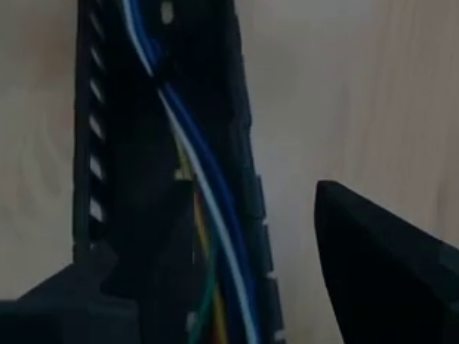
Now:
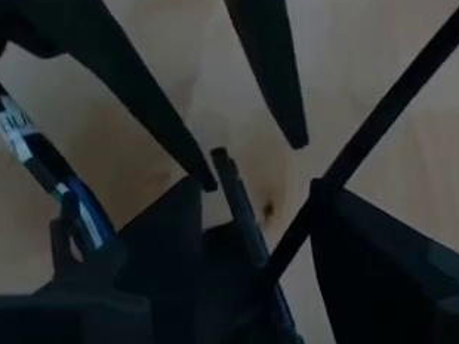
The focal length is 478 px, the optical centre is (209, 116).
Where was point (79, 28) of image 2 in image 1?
out of view
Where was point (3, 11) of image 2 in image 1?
out of view
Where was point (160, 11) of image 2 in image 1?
out of view
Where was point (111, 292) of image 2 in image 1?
on the gripper
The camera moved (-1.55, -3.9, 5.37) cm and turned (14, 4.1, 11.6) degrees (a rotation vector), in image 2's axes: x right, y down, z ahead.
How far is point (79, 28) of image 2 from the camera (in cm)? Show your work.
Match in image 1: out of view, so can't triangulate
Depth by eye ≈ 12.1 cm
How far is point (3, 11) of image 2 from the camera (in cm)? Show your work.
Match in image 1: out of view, so can't triangulate
Depth by eye ≈ 12.1 cm
